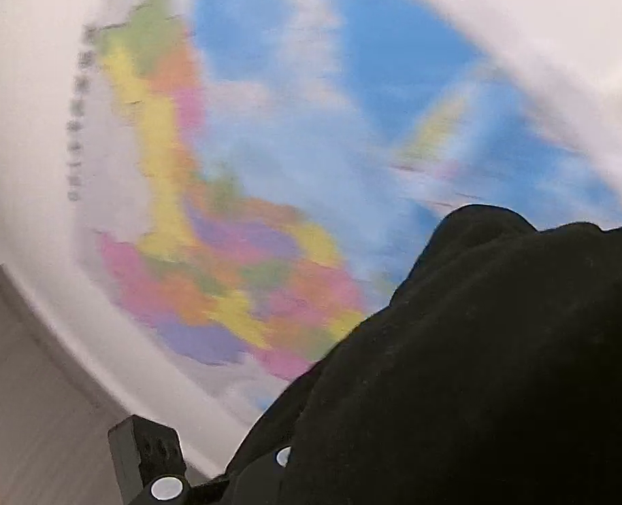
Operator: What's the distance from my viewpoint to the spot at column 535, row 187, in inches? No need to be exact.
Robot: roughly 11 inches
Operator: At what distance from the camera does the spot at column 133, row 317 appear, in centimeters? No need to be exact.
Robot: roughly 87 centimeters
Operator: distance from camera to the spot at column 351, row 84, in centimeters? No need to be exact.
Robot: roughly 31 centimeters
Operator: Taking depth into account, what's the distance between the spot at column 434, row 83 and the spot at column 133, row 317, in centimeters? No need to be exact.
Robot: roughly 81 centimeters
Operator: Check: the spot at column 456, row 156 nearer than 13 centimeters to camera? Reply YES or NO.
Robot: NO
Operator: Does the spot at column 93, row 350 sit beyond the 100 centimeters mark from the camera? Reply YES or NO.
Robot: YES
